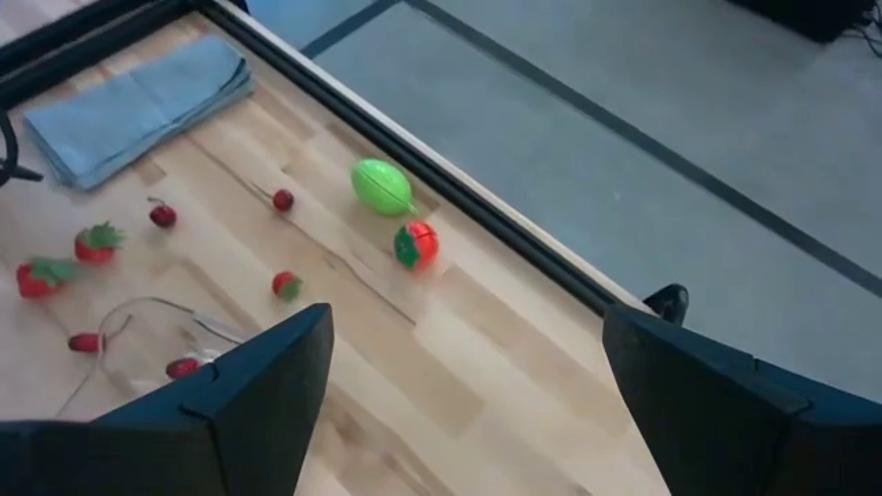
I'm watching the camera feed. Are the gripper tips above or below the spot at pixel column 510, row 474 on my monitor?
The gripper tips appear above the spot at pixel column 510, row 474 in the shot.

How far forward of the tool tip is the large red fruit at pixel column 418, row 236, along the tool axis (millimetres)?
Roughly 312 millimetres.

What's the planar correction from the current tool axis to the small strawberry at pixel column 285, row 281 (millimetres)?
Aligning the claw with the small strawberry at pixel column 285, row 281 in the end effector's frame takes 155 millimetres left and 125 millimetres down.

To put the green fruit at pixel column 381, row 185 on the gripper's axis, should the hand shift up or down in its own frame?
In the gripper's own frame, pointing straight at the green fruit at pixel column 381, row 185 requires the gripper to move down.

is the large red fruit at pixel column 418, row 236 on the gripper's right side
Nope.

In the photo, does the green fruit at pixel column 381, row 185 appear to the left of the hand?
Yep.

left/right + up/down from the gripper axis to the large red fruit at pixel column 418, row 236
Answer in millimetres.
The in-plane displacement from the gripper axis to the large red fruit at pixel column 418, row 236 amounts to 31 millimetres left and 88 millimetres down.

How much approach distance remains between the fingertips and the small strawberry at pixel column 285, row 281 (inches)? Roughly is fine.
Estimated 11 inches.

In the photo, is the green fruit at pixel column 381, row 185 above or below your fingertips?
In the photo, the green fruit at pixel column 381, row 185 is above the fingertips.

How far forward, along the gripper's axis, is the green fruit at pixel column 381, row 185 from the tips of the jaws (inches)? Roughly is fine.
Something like 14 inches.

